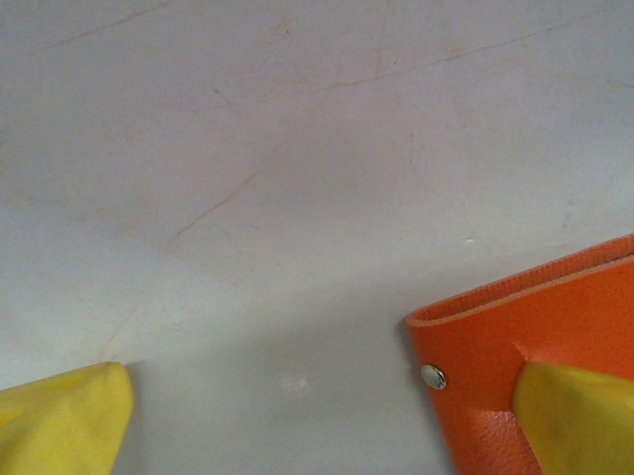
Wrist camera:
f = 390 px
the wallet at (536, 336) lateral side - right
